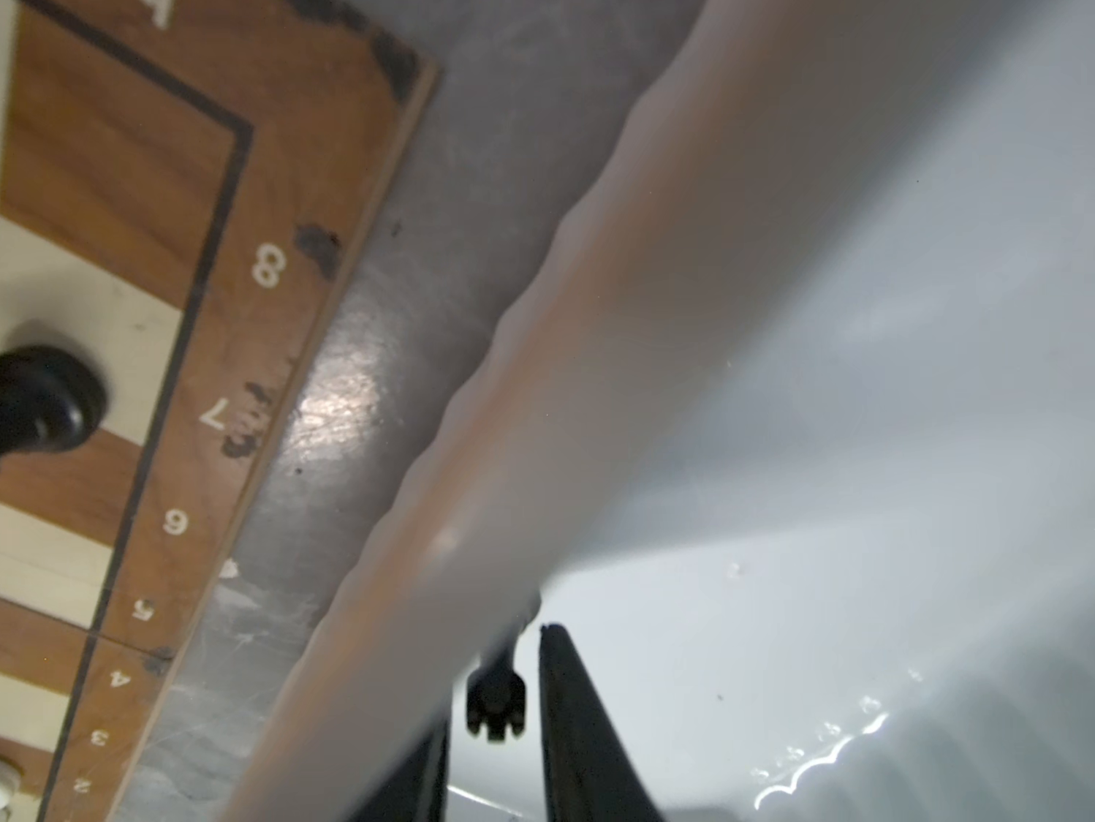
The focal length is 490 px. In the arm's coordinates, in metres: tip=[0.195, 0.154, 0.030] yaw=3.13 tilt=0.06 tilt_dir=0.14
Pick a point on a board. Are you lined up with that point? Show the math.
Board: pixel (142, 195)
Where the gripper would land: (489, 650)
Offset right in the picture ≈ -0.045 m
Offset up in the picture ≈ 0.077 m
Picture right, in the arm's axes = (cos(yaw), sin(yaw)) = (cos(3.13), sin(3.13)) = (-1.000, 0.012)
Picture up, in the arm's axes = (-sin(yaw), cos(yaw)) = (-0.012, -1.000)
Move = offset right × picture right + offset up × picture up = -0.045 × (-1.000, 0.012) + 0.077 × (-0.012, -1.000) = (0.044, -0.078) m
Goal = tip + move = (0.195, 0.154) + (0.044, -0.078) = (0.239, 0.076) m
Distance to move = √(0.044² + (-0.078)²) = 0.090 m
Lined up (within 0.02 m)? 0.090 ≥ 0.02, so no
